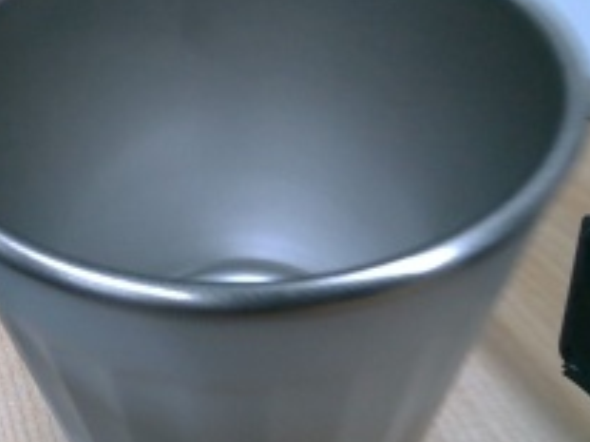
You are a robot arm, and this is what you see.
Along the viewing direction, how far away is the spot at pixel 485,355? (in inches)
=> The spot at pixel 485,355 sits about 6.8 in away.
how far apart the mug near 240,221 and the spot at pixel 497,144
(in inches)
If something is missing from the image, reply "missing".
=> roughly 2.7 in
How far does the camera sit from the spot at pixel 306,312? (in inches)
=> Approximately 2.2 in.
